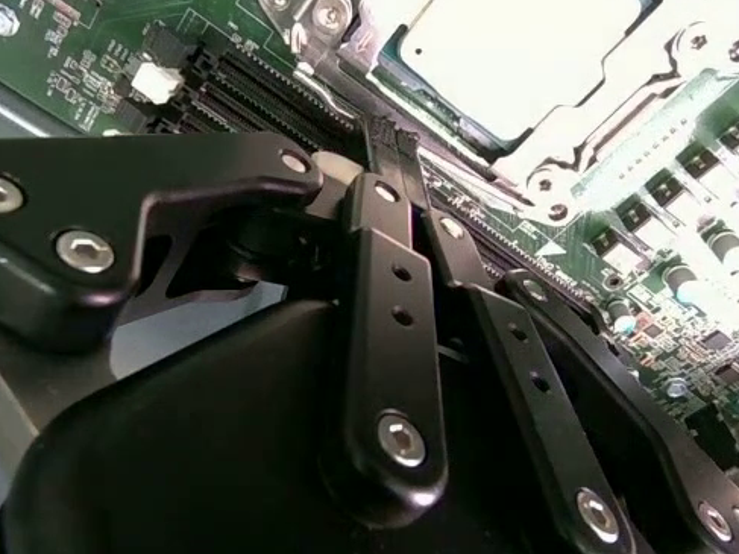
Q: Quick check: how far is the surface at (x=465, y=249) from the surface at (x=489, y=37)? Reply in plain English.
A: roughly 5.0 cm
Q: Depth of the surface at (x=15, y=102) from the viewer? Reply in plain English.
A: Roughly 15.4 cm.
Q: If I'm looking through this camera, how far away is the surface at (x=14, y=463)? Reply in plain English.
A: 6.5 cm, roughly.
